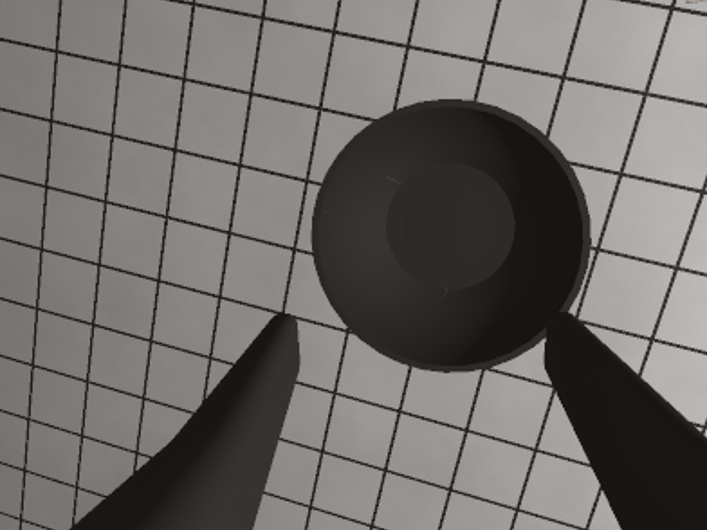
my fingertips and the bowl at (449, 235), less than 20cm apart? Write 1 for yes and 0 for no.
1
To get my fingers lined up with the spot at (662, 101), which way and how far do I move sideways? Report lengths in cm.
right 11.0cm
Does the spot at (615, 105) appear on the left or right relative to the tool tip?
right
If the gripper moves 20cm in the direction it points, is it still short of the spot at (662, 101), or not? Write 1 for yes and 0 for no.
0
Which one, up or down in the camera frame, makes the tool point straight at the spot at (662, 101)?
up
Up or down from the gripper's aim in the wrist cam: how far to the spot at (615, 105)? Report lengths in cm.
up 4.7cm
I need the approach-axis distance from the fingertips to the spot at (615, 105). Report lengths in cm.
roughly 12.7cm
